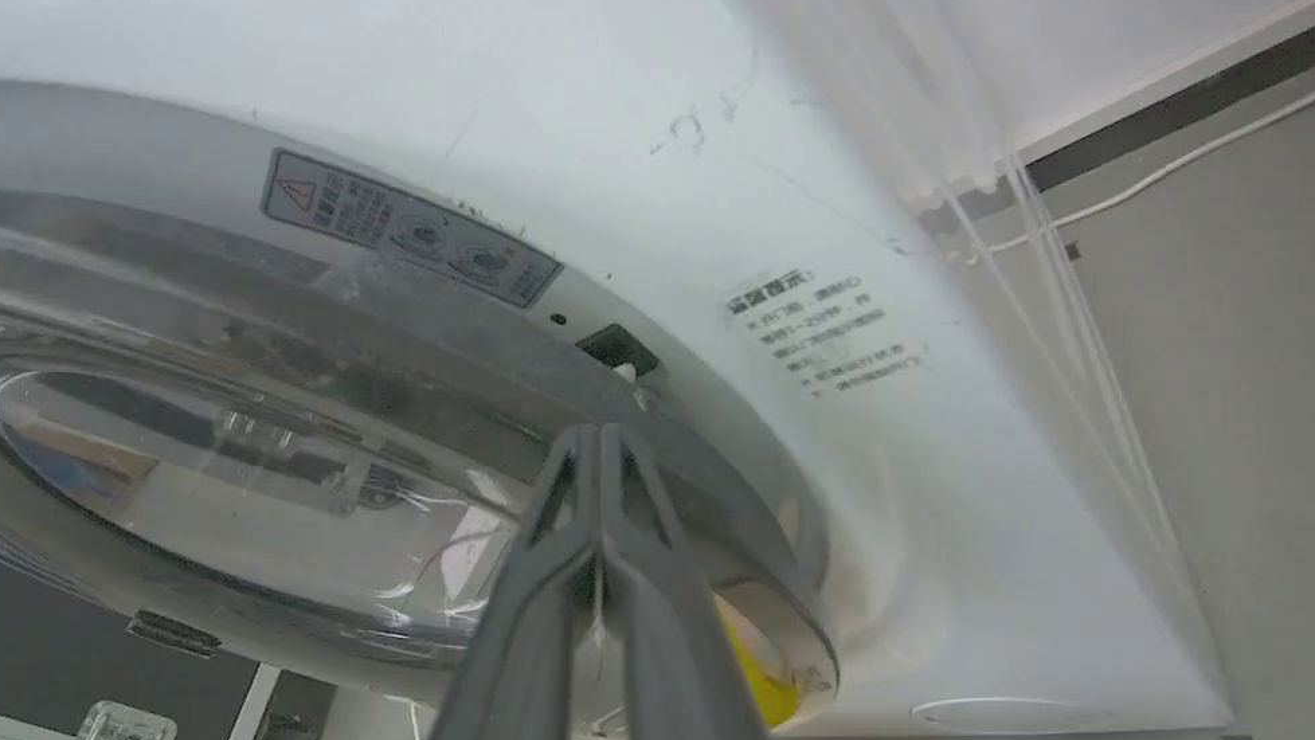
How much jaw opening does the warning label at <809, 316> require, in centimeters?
2.7

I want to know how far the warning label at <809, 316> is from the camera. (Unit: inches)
6.1

